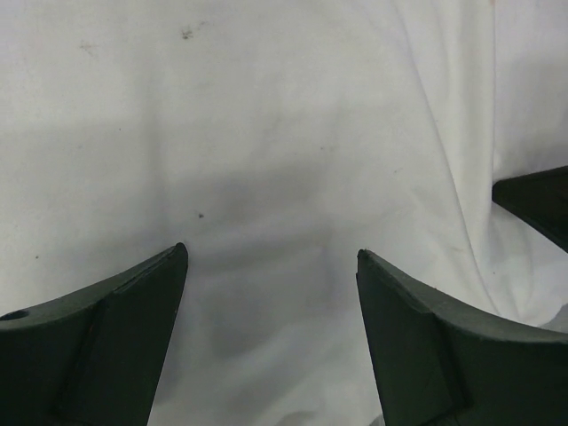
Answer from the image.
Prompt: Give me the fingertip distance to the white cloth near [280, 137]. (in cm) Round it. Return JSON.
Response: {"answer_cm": 6}

